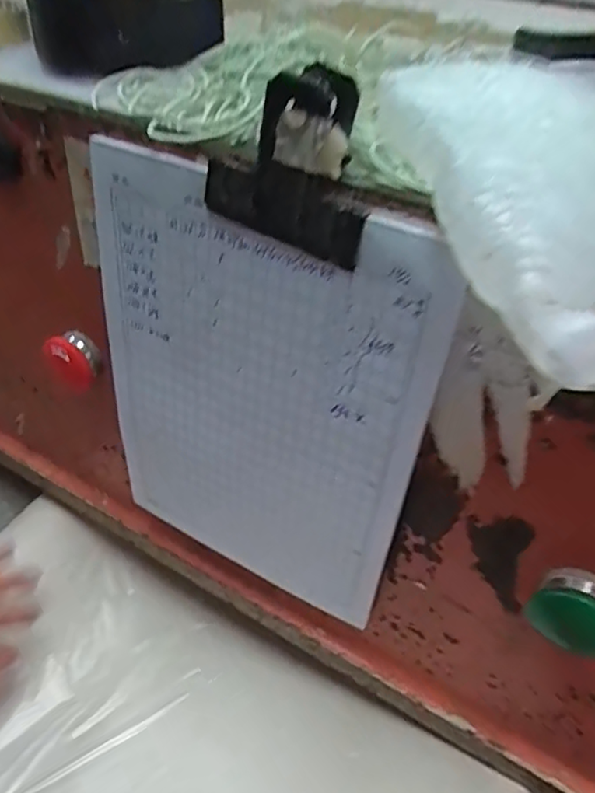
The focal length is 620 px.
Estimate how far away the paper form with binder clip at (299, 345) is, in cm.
33.2
